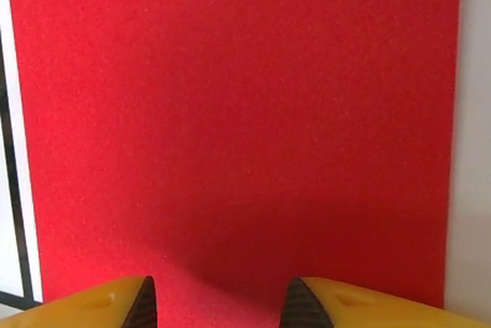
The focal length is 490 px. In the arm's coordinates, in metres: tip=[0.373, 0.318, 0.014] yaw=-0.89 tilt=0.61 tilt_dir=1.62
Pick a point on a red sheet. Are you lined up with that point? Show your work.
Red sheet: at (239, 109)
Spot straight below the gripper: (237, 291)
Gap right in the picture ≈ 0.002 m
Gap up in the picture ≈ 0.036 m
Picture right, in the arm's axes = (cos(yaw), sin(yaw)) = (cos(-0.89), sin(-0.89)) = (0.629, -0.777)
Picture up, in the arm's axes = (-sin(yaw), cos(yaw)) = (0.777, 0.629)
Move = gap right · picture right + gap up · picture up = 0.002 · (0.629, -0.777) + 0.036 · (0.777, 0.629) = (0.029, 0.021) m
Goal = tip + move = (0.373, 0.318) + (0.029, 0.021) = (0.402, 0.339) m
Distance to move = √(0.029² + 0.021²) = 0.036 m
Lined up (within 0.02 m)? 0.036 ≥ 0.02, so no
